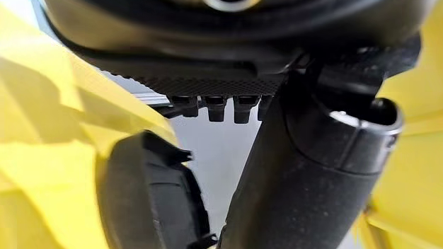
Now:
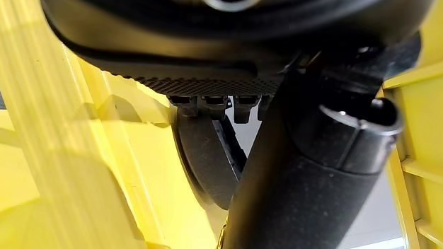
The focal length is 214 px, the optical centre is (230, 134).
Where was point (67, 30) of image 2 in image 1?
on the gripper
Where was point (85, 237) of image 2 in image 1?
out of view
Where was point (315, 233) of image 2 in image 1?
on the gripper
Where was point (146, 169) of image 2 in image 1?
out of view
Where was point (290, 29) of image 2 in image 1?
on the gripper
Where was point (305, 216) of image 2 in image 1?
on the gripper
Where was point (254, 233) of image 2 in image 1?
on the gripper
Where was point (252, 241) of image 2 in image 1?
on the gripper
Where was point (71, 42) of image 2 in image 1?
on the gripper
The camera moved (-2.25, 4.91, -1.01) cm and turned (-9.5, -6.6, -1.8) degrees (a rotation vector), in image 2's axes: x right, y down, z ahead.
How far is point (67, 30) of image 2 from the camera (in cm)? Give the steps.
Match in image 1: it moves with the camera, so can't triangulate
Estimated depth ≈ 5.2 cm
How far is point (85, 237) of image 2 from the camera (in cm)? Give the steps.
Match in image 1: out of view, so can't triangulate
Estimated depth ≈ 11.1 cm
